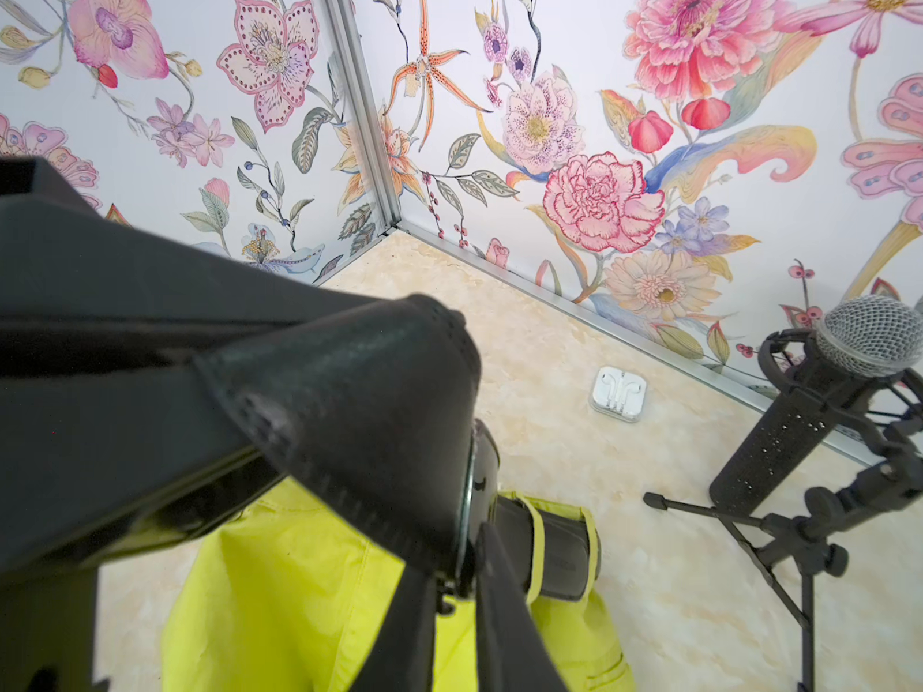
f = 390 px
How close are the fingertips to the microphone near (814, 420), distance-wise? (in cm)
Roughly 33.0 cm
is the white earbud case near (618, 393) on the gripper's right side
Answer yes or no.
Yes
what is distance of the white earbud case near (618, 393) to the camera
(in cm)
Roughly 47.5 cm
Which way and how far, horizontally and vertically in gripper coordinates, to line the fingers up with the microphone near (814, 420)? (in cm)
26.6 cm right, 9.6 cm down
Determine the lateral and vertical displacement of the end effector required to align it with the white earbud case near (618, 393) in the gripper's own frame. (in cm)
19.7 cm right, 18.7 cm down
